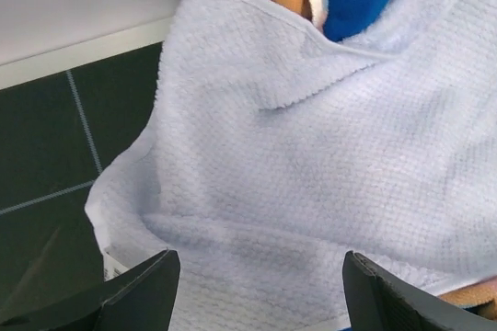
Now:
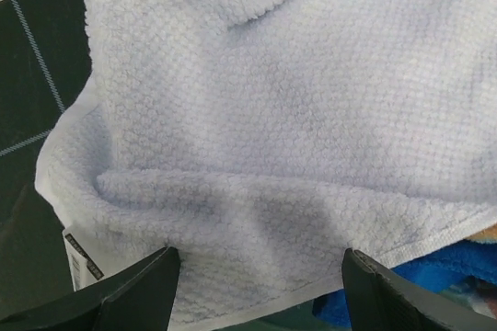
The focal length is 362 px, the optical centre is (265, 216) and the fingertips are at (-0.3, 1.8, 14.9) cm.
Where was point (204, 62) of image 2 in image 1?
[238, 134]
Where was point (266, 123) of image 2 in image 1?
[282, 190]
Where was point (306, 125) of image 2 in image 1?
[314, 196]
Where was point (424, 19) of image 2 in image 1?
[413, 124]
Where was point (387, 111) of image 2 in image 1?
[380, 195]
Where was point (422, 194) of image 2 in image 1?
[403, 260]
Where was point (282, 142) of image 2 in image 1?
[293, 208]
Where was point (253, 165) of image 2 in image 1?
[268, 224]
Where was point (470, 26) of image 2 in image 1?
[448, 134]
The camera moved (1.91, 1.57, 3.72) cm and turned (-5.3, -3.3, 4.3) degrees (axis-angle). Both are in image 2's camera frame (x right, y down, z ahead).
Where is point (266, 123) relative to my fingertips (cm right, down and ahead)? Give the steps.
Match in image 1: (282, 190)
Lens distortion: small
Without the rotation = (282, 190) rotated by (5.3, 3.3, -4.3) degrees = (300, 154)
Shift in x = 300 - 266 = 34 px
Pixels from centre = 300 - 265 = 35 px
Depth = (focal length × move right - pixels from centre × move ahead) / shift = (362 × 1.91 - 35 × 3.72) / 34 = (691.42 - 130.2) / 34 = 561.22 / 34 = 16.5 cm
Right of the camera = (x - centre x) × depth / focal length = (266 - 265) × 16.5 / 362 = 0.0 cm
Down from the camera = (y - centre y) × depth / focal length = (123 - 216) × 16.5 / 362 = -4.2 cm
From the fingertips = (right, down, depth) - fingertips = (0.0, -4.2, 16.5) - (-0.3, 1.8, 14.9) = (0.3, -6.0, 1.6) cm
Between the fingers? no
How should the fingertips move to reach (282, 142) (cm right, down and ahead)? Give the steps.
Match in image 1: (293, 208)
Lens distortion: small
Without the rotation = (293, 208) rotated by (5.3, 3.3, -4.3) degrees = (312, 171)
Shift in x = 312 - 282 = 30 px
Pixels from centre = 312 - 265 = 47 px
Depth = (focal length × move right - pixels from centre × move ahead) / shift = (362 × 1.91 - 47 × 3.72) / 30 = (691.42 - 174.84) / 30 = 516.58 / 30 = 17.2 cm
Right of the camera = (x - centre x) × depth / focal length = (282 - 265) × 17.2 / 362 = 0.8 cm
Down from the camera = (y - centre y) × depth / focal length = (142 - 216) × 17.2 / 362 = -3.5 cm
From the fingertips = (right, down, depth) - fingertips = (0.8, -3.5, 17.2) - (-0.3, 1.8, 14.9) = (1.1, -5.3, 2.3) cm
Between the fingers? no
